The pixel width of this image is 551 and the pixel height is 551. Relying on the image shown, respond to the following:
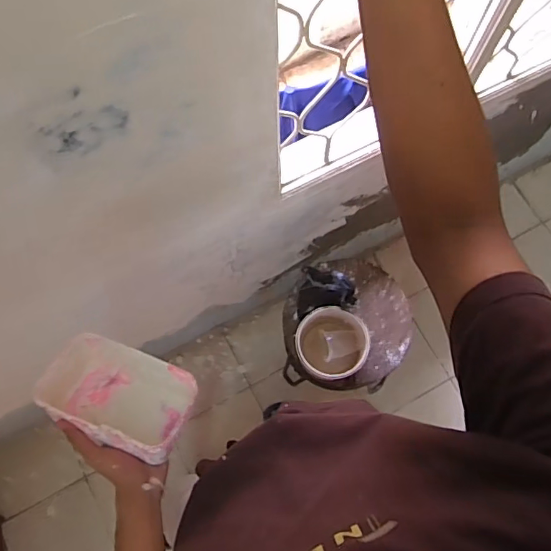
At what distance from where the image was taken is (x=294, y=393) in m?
1.67

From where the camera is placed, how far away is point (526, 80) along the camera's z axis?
3.446 ft

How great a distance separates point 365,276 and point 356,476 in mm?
838

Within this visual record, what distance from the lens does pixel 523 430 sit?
275 mm

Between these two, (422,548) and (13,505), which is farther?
(13,505)

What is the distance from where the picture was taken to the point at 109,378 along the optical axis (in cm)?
68.7

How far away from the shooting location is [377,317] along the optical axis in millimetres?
1220

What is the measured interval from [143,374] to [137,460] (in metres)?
0.12

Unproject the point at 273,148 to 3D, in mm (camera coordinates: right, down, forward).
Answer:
(-3, -203, 779)

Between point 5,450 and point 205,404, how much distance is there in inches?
25.62

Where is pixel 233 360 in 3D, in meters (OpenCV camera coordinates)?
(-0.140, 0.280, 1.613)

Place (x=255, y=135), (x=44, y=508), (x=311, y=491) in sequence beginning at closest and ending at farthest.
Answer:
1. (x=311, y=491)
2. (x=255, y=135)
3. (x=44, y=508)

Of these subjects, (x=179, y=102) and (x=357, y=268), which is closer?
(x=179, y=102)

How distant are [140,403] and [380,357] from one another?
0.67 metres

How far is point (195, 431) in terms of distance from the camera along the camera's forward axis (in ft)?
5.22

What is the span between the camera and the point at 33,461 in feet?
5.27

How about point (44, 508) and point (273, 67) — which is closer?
point (273, 67)

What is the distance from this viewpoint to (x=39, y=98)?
473 mm

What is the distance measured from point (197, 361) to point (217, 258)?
0.68 meters

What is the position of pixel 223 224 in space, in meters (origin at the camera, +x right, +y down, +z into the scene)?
(-0.099, -0.098, 0.940)

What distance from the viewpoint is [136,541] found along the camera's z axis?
559 millimetres

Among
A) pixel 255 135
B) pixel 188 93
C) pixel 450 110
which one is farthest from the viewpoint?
pixel 255 135

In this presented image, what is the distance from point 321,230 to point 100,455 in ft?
2.75
